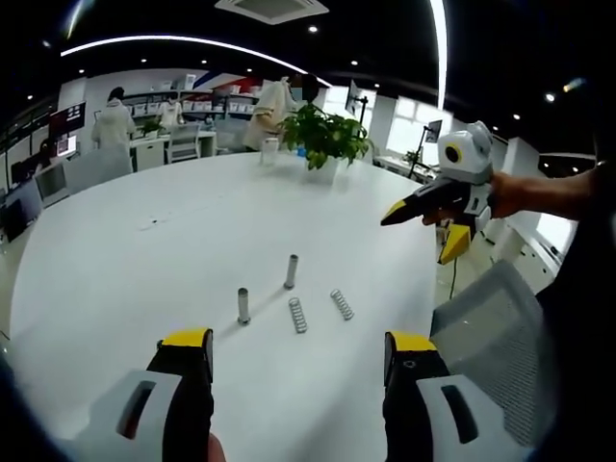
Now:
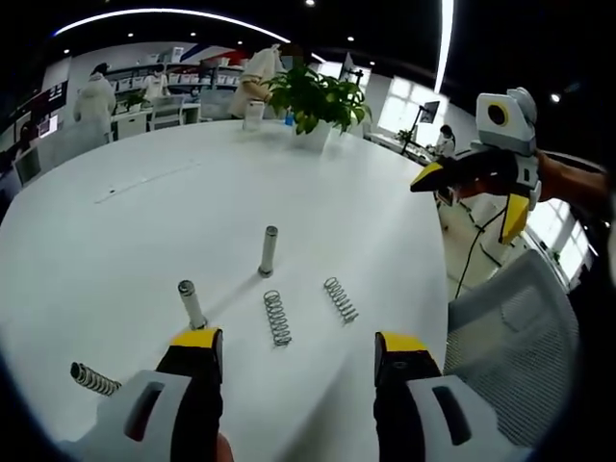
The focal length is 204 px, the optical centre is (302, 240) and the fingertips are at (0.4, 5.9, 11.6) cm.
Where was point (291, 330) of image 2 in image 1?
[307, 324]
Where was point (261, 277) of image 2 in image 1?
[285, 290]
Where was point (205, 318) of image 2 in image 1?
[249, 315]
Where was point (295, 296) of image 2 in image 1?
[310, 303]
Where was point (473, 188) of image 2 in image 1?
[436, 216]
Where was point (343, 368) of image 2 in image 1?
[344, 364]
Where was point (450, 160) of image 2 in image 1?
[414, 197]
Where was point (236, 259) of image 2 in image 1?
[262, 277]
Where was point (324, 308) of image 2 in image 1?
[331, 311]
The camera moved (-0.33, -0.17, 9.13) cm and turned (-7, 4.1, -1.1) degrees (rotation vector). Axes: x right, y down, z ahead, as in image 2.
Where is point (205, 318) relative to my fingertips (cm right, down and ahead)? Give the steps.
Same point in image 1: (249, 315)
Lens distortion: large, but it mostly cancels out here
Without the rotation = (249, 315) rotated by (7, -4.1, 1.1) degrees = (234, 288)
Shift in y = 288 - 318 = -30 px
Pixels from centre = 288 - 240 = 48 px
Depth = (focal length * move down - pixels from centre * move ahead) / shift = (204 * (-0.17) - 48 * 9.13) / (-30) = (-34.68 - 438.24) / (-30) = -472.92 / (-30) = 15.8 cm
Right of the camera ≈ -8.7 cm
Down from the camera ≈ 6.9 cm
Offset = (right, down, depth) - fingertips = (-8.7, 6.9, 15.8) - (0.4, 5.9, 11.6) = (-9.1, 1.0, 4.2) cm
Is that point where the fingertips would close? no
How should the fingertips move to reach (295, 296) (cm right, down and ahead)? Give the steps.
Same point in image 1: (310, 303)
Lens distortion: small
Without the rotation = (310, 303) rotated by (7, -4.1, 1.1) degrees = (294, 277)
Shift in y = 277 - 296 = -19 px
Pixels from centre = 277 - 240 = 37 px
Depth = (focal length * move down - pixels from centre * move ahead) / shift = (204 * (-0.17) - 37 * 9.13) / (-19) = (-34.68 - 337.81) / (-19) = -372.49 / (-19) = 19.6 cm
Right of the camera ≈ -0.7 cm
Down from the camera ≈ 5.6 cm
Offset = (right, down, depth) - fingertips = (-0.7, 5.6, 19.6) - (0.4, 5.9, 11.6) = (-1.1, -0.3, 8.0) cm
Is that point where the fingertips would close? no
